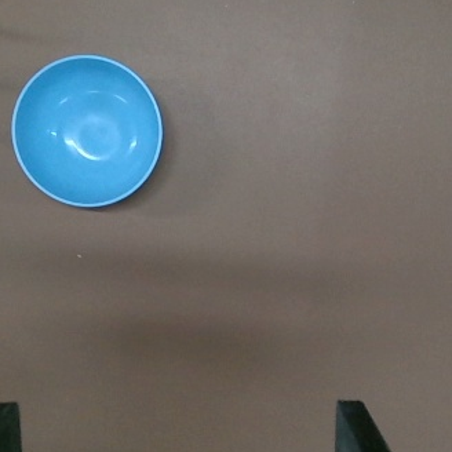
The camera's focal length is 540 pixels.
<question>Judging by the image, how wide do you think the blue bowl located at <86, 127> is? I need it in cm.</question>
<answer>13.3</answer>
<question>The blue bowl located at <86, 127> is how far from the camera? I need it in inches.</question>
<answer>20.1</answer>
